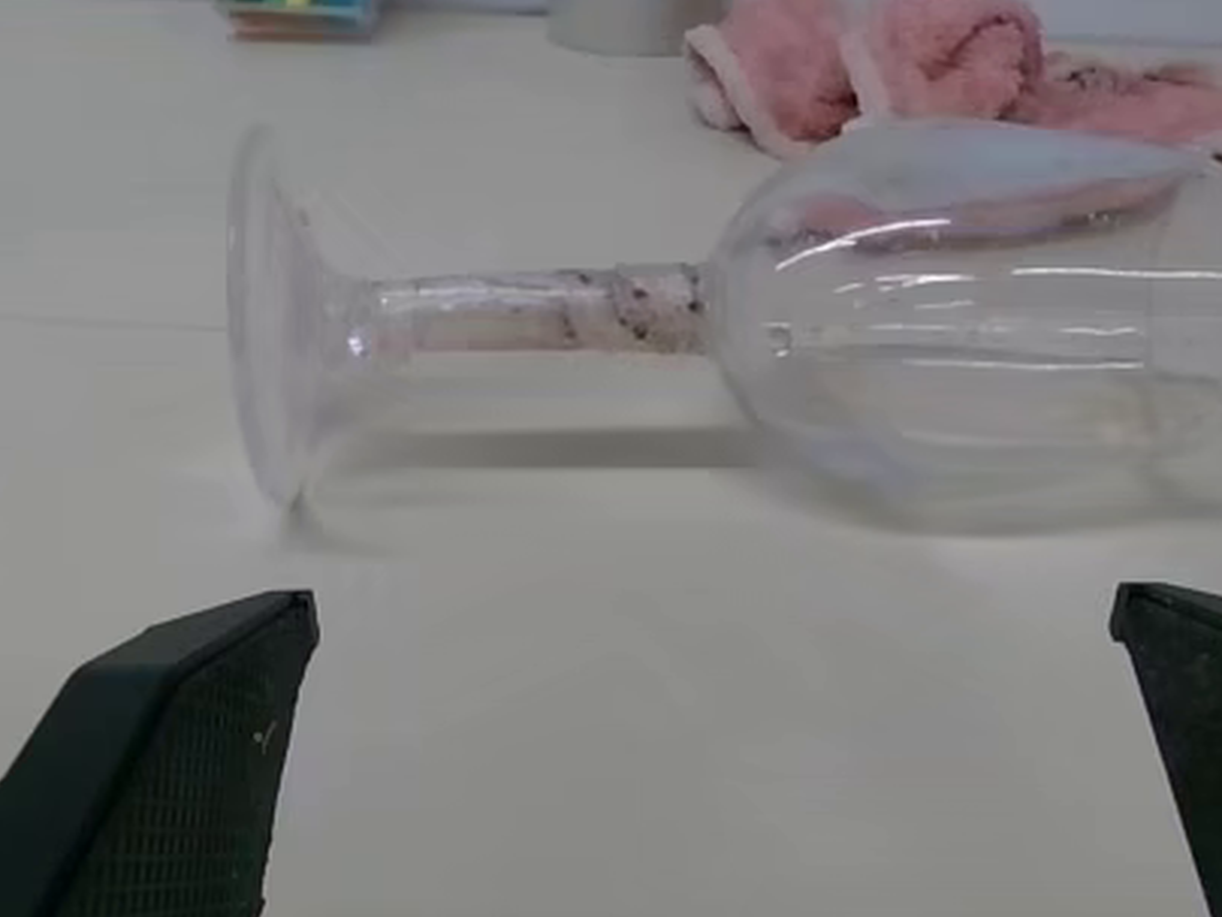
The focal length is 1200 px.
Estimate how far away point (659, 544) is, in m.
0.22
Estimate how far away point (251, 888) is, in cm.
8.5
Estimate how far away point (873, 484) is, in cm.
23.5
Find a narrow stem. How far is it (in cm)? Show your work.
Location: (629, 306)
Endpoints: (381, 310), (701, 310)
Size in the image = 701 - 381 = 320 px
Physical size ≈ 6.0 cm
Distance from the camera = focal length * physical size / size in the image = 1200 * 6.0 / 320 = 22.5 cm
